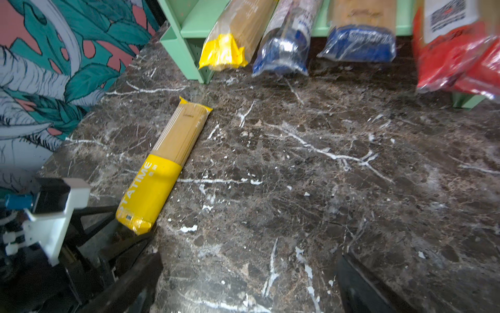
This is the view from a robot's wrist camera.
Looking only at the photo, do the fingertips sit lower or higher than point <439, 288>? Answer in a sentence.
The fingertips are higher in the photo.
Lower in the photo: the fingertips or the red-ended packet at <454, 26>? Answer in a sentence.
The fingertips are lower in the photo.
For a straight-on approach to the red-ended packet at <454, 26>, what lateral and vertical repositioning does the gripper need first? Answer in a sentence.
The lateral and vertical move bringing the gripper in line with the red-ended packet at <454, 26> is 19.2 cm right and 11.9 cm up.
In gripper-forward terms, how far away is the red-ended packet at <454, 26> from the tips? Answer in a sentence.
Ignoring sideways offset, the red-ended packet at <454, 26> is ahead of the fingertips along the approach axis by 13.3 cm.
